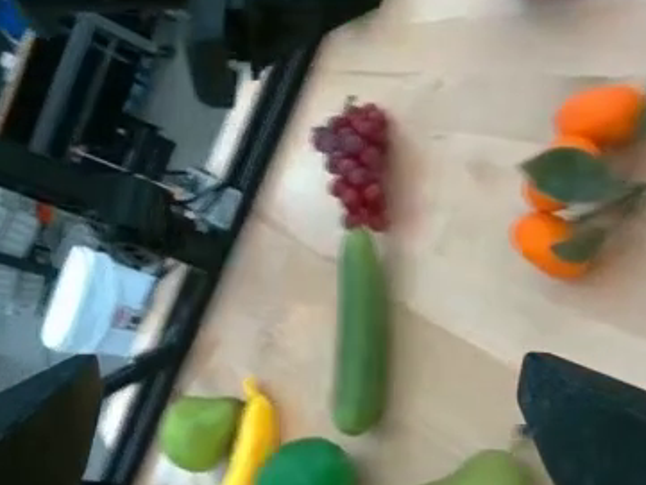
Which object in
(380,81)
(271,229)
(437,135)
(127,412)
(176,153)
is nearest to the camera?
(437,135)

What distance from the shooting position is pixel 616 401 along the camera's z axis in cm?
8.6

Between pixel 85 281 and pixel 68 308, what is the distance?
0.138 m

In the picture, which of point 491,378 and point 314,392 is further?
point 314,392

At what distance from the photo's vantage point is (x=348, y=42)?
649mm

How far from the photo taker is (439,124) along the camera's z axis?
493 millimetres

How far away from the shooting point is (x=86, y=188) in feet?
1.967

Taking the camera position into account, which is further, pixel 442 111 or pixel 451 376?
pixel 442 111

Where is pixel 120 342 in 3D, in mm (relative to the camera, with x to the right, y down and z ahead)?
(-851, 421, 2326)

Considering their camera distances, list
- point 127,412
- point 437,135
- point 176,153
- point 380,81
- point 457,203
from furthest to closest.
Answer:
point 176,153, point 127,412, point 380,81, point 437,135, point 457,203

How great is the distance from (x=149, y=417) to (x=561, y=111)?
0.592 metres

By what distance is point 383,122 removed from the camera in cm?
53.6

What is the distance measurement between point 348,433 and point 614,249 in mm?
212

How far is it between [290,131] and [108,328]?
1856mm

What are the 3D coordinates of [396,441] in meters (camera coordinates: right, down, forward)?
(0.052, 0.144, 0.418)

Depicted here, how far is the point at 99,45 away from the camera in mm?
3850

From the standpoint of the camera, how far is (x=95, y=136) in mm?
3757

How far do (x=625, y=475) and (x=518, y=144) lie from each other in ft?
1.201

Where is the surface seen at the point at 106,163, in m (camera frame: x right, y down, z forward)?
(-1.414, -0.514, 3.654)

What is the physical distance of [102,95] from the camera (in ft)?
12.555

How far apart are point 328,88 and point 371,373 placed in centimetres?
34.8

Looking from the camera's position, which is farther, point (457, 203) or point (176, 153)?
point (176, 153)

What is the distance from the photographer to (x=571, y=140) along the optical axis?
13.28 inches
